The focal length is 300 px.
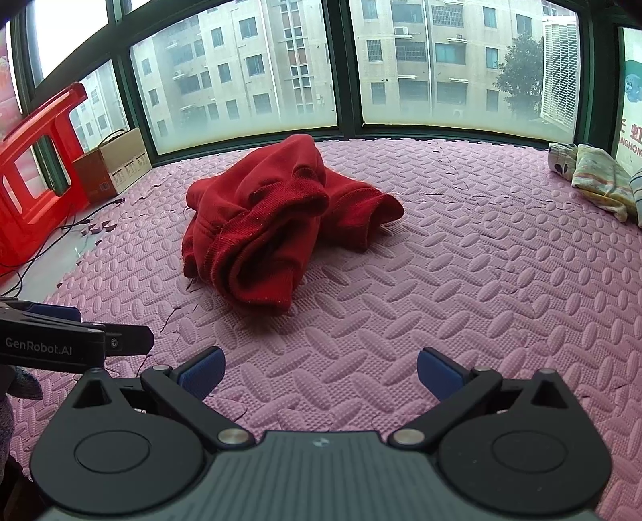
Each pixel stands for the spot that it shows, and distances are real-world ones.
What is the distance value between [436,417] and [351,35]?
2.250ft

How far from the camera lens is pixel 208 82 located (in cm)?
60.7

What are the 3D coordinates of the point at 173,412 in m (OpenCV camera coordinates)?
(-0.037, 0.034, 0.064)

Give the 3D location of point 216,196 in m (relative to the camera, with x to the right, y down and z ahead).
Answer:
(-0.098, -0.076, 0.263)

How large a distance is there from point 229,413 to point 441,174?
0.410m

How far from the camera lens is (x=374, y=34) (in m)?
0.472

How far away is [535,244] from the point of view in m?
0.254

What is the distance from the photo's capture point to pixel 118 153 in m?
0.605

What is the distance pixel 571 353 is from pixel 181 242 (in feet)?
1.363

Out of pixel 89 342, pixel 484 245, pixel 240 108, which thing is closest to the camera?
pixel 89 342

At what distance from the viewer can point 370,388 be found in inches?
6.77

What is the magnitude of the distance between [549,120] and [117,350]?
867 mm

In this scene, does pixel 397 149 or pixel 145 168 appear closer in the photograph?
pixel 397 149

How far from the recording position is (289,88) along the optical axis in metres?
0.599

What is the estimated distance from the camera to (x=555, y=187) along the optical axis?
352 mm

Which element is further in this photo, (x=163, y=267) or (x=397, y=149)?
(x=397, y=149)

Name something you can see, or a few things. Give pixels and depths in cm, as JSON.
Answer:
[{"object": "red garment", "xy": [260, 228], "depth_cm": 22.1}]

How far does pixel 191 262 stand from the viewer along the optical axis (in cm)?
26.9
